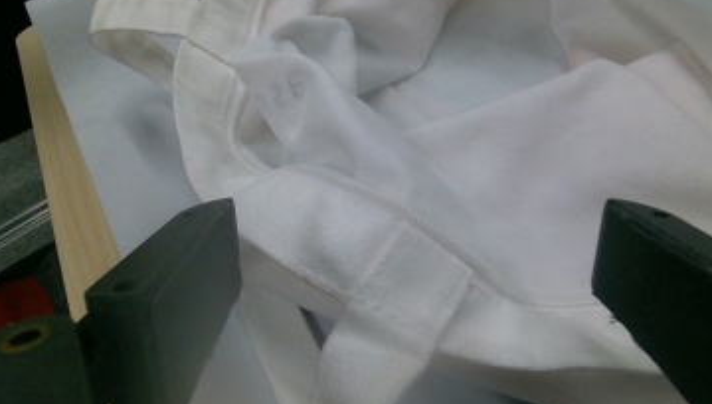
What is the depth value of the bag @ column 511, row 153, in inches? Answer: around 6.5 inches
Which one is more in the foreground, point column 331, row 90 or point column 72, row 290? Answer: point column 331, row 90
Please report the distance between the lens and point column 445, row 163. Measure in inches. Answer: around 6.8 inches
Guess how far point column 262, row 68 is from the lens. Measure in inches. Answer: around 6.3 inches
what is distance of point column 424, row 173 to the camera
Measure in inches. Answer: around 5.3 inches
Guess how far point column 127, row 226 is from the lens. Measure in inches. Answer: around 9.2 inches
